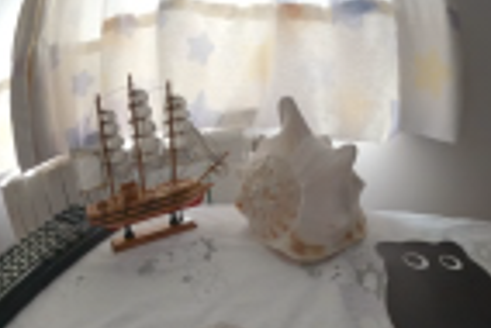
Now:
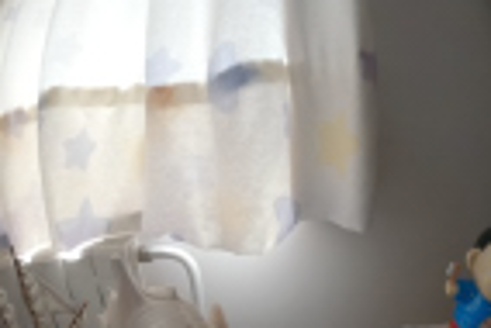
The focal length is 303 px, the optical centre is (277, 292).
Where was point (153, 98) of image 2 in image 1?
[284, 11]
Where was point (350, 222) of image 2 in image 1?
[444, 134]
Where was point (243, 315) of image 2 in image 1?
hidden
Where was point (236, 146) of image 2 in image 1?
[361, 54]
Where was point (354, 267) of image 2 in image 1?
[441, 178]
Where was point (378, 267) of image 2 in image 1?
[460, 182]
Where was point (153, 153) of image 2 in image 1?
[283, 52]
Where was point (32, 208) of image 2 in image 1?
hidden
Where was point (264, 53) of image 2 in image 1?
out of view
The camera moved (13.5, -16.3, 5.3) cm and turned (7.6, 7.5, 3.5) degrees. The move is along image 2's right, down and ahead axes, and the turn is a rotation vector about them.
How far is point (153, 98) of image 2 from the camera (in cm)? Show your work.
In image 1: (284, 11)
Lens distortion: too large to triangulate
Estimated depth ≈ 39.6 cm
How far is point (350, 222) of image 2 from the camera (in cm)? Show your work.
In image 1: (444, 134)
Lens distortion: too large to triangulate
Estimated depth ≈ 56.8 cm
